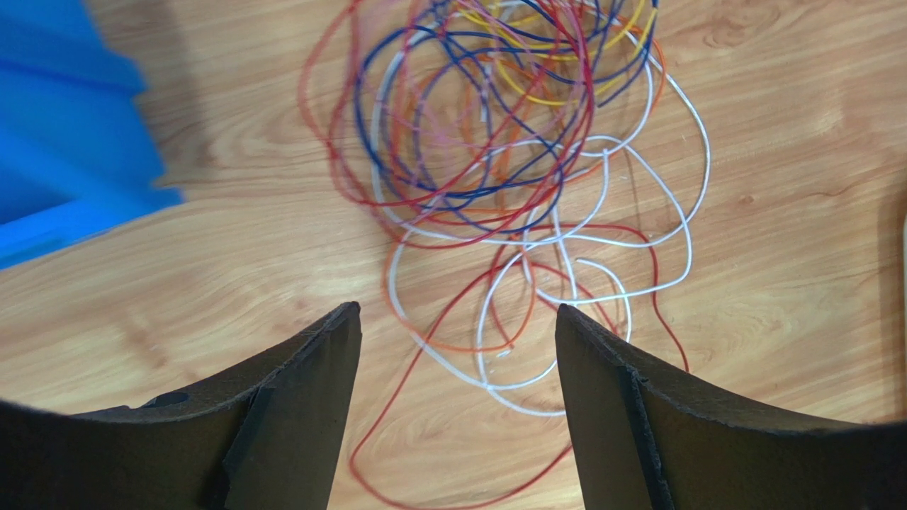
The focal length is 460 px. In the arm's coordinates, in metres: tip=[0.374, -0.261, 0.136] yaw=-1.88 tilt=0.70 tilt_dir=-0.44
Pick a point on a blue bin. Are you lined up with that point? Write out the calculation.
Blue bin: at (80, 160)
Going straight down, the gripper lands at: (436, 254)
Offset right in the picture ~ -0.135 m
Offset up in the picture ~ 0.050 m
Picture right, in the arm's axes = (cos(yaw), sin(yaw)) = (cos(-1.88), sin(-1.88)) = (-0.304, -0.953)
Picture up, in the arm's axes = (-sin(yaw), cos(yaw)) = (0.953, -0.304)
Move = offset right * picture right + offset up * picture up = -0.135 * (-0.304, -0.953) + 0.050 * (0.953, -0.304) = (0.089, 0.113) m
New position = tip + move = (0.374, -0.261) + (0.089, 0.113) = (0.463, -0.148) m
Distance to move = sqrt(0.089**2 + 0.113**2) = 0.144 m
Lined up (within 0.02 m)? 0.144 >= 0.02, so no
